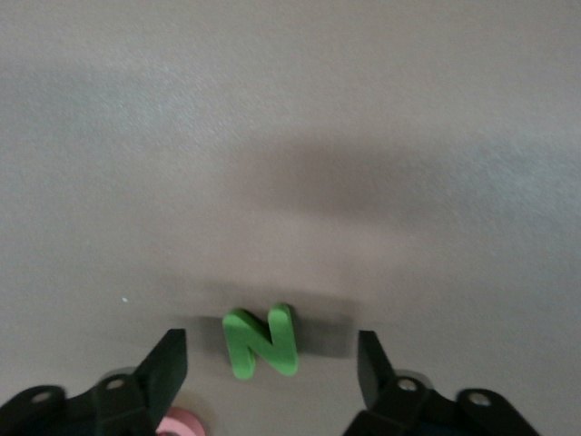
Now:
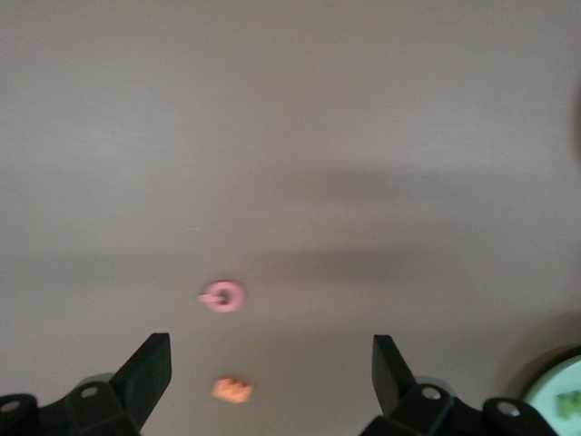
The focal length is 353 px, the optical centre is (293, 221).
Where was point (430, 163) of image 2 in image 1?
out of view
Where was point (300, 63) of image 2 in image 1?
out of view
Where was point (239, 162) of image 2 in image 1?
[242, 176]
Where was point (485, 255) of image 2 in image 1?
out of view
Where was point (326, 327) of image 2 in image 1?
out of view
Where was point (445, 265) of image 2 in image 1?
out of view
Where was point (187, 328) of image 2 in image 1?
out of view
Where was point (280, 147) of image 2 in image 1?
[345, 158]
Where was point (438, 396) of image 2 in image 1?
on the gripper
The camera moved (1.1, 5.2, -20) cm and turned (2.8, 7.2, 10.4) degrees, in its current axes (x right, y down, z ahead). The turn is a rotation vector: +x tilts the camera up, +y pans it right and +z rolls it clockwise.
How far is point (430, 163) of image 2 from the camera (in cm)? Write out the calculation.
Same point in image 1: out of view, so can't triangulate
Estimated depth ≈ 36.3 cm
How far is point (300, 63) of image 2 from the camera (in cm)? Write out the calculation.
Same point in image 1: out of view, so can't triangulate
Estimated depth ≈ 33.4 cm
